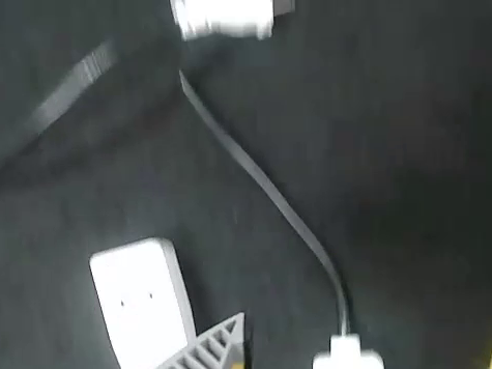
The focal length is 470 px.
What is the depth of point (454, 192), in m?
0.193
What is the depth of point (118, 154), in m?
0.194
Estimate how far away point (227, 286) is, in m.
0.196
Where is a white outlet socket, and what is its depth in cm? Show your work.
Location: (138, 280)
Edge pixels: (105, 319), (187, 296)
Size in pixels = √((187 − 105)² + (319 − 296)²) = 85 px
Actual size ≈ 3.1 cm
Distance = focal length × actual size / size in pixels = 470 × 3.1 / 85 = 17.1 cm
